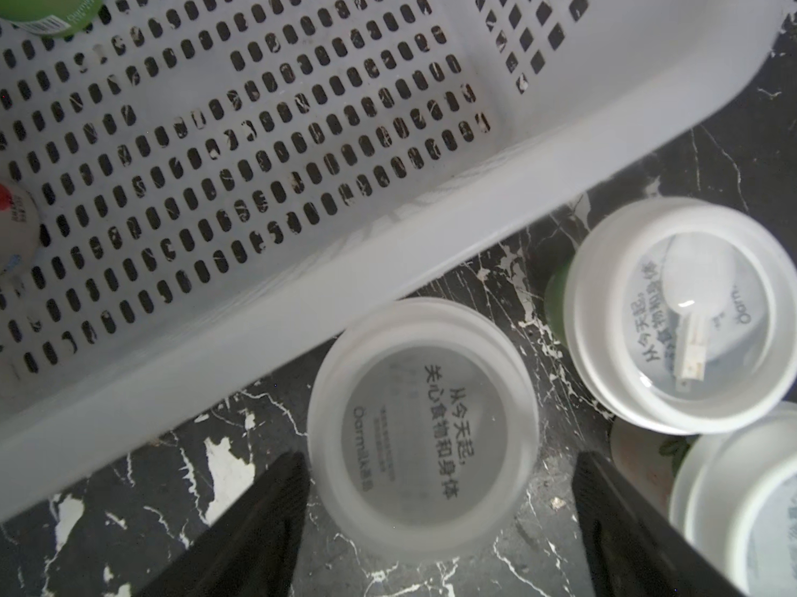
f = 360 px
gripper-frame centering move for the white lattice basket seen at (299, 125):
left 70 millimeters, up 67 millimeters
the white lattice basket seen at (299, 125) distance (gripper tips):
156 millimeters
